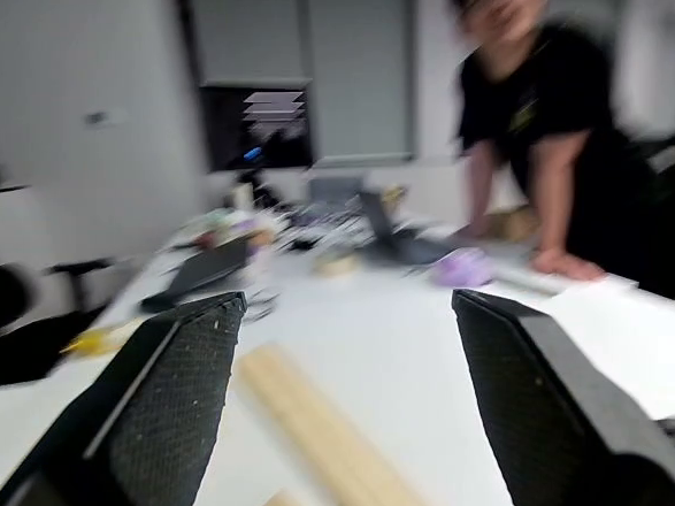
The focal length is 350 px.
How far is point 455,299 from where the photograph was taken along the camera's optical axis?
0.321 ft

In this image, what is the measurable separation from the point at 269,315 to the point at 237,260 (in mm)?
241

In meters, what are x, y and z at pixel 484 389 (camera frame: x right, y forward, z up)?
(0.034, 0.078, -0.031)

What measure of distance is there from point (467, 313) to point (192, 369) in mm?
66

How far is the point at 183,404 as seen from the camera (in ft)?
0.219

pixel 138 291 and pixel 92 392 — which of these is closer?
pixel 92 392

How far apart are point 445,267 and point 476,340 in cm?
77.8

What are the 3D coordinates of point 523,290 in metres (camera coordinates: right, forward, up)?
(0.424, 0.792, -0.086)

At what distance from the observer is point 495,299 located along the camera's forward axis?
0.278ft

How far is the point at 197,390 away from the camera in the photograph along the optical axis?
72mm

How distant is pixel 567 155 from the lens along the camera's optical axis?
92.3cm

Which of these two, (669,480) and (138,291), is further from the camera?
(138,291)

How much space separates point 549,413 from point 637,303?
861 millimetres

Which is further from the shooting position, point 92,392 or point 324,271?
point 324,271

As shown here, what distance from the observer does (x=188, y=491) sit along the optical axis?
0.066m

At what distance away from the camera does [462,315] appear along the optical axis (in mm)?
92

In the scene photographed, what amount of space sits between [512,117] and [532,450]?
1113mm

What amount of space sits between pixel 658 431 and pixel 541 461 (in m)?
0.019

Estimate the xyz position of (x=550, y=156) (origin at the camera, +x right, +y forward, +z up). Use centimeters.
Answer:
(55.5, 93.2, 24.9)

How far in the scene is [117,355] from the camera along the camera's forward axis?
0.063m

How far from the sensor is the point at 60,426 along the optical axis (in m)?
0.049
